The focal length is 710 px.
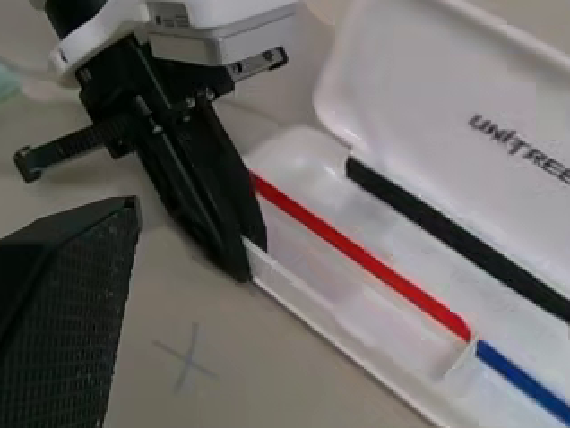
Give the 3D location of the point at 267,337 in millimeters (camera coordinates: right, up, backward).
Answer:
(-6, -47, -276)

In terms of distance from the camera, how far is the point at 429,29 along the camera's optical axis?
307 mm

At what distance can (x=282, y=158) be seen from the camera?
0.355 meters

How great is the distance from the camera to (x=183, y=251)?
0.304m

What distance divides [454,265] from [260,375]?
114 millimetres

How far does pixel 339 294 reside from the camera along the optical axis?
300mm

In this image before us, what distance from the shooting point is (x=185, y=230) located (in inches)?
12.16

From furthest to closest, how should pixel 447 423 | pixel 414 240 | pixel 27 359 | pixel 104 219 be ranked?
pixel 414 240, pixel 447 423, pixel 104 219, pixel 27 359

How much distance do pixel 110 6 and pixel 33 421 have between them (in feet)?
0.709

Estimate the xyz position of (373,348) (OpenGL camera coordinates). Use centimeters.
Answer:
(3.4, -5.1, -27.2)

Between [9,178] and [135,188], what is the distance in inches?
2.11

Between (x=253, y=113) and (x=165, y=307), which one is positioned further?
(x=253, y=113)

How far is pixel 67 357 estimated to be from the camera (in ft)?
0.254

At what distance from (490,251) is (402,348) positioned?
7.3cm

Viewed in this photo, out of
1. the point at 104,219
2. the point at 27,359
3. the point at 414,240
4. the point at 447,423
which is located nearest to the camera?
the point at 27,359

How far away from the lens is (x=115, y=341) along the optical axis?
3.75 inches

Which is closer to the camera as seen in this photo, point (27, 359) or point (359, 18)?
point (27, 359)

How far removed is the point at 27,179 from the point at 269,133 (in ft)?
0.440

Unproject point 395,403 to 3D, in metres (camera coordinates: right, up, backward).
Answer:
(0.041, -0.070, -0.263)

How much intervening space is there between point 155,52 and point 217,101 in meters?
0.132

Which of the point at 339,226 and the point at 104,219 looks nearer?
the point at 104,219

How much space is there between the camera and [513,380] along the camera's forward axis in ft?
0.926

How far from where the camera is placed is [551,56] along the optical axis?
0.919 ft
